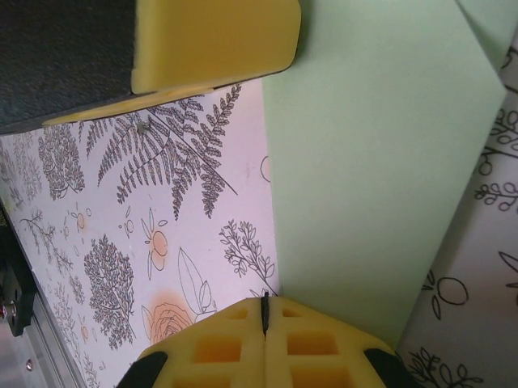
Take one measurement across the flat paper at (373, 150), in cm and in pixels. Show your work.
True span: about 5.4 cm
Endpoints: (265, 103), (463, 190)
Span in pixels = sqrt((463 - 265)^2 + (190 - 103)^2) = 216 px
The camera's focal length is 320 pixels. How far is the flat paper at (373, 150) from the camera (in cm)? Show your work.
Depth = focal length * true span / span in pixels = 320 * 5.4 / 216 = 8.0 cm
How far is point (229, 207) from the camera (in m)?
0.103
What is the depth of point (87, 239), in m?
0.181
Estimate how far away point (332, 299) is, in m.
0.083
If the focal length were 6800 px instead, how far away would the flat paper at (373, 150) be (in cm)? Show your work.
Depth = focal length * true span / span in pixels = 6800 * 5.4 / 216 = 170.0 cm
